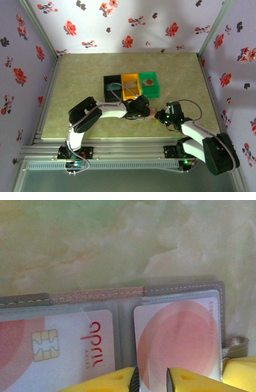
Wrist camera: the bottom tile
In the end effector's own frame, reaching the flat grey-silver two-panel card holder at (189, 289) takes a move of 22 mm to the right, 24 mm up and 39 mm forward.
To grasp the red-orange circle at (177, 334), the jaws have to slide right.
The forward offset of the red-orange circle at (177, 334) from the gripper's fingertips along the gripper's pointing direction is 13 mm.
